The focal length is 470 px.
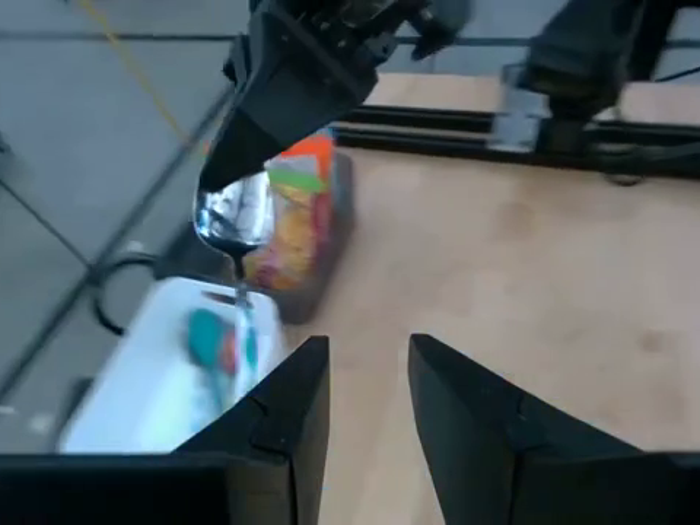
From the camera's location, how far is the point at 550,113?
59.3 centimetres

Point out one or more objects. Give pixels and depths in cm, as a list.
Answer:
- packet [299, 234]: 48.0 cm

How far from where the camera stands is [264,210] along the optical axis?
22.4 cm

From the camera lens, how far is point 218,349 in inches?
19.19

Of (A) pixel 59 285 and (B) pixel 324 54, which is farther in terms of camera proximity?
(A) pixel 59 285

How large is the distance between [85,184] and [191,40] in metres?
1.246

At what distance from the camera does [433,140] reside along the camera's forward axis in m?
0.639

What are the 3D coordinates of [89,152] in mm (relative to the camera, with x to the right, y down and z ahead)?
(-1310, -554, 2291)

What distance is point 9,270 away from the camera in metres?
1.871

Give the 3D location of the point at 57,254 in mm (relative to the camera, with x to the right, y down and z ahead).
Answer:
(-1216, -34, 1880)

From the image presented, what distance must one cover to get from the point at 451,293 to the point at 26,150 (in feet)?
8.859

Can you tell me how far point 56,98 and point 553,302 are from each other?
310.4 cm

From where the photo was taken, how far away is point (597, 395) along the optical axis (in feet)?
1.391

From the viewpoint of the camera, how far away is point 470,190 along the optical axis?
0.595m

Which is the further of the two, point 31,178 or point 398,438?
point 31,178

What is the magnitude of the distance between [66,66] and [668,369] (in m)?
3.522

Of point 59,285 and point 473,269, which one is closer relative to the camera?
point 473,269

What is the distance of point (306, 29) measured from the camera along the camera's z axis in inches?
7.83
